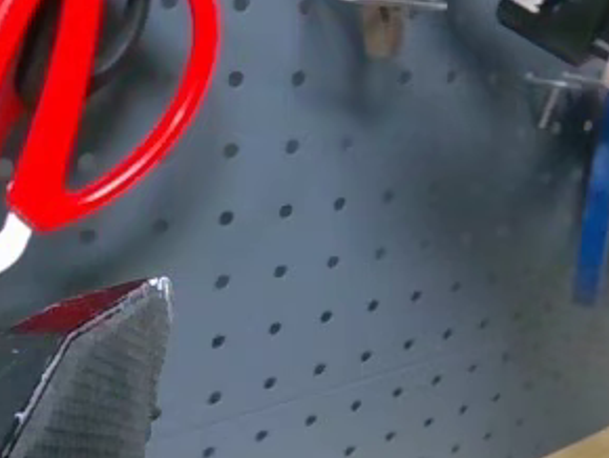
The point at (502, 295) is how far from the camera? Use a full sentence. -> The point at (502, 295) sits 39.5 cm from the camera.
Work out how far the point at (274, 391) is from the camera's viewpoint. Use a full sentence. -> Relative to the camera, the point at (274, 391) sits at a depth of 33.8 cm.
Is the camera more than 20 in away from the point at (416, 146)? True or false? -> False
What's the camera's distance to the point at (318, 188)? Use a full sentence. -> The z-distance from the camera to the point at (318, 188) is 30.3 cm.
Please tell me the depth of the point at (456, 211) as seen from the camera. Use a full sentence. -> The estimated depth of the point at (456, 211) from the camera is 35.0 cm.
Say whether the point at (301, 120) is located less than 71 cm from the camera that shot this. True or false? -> True
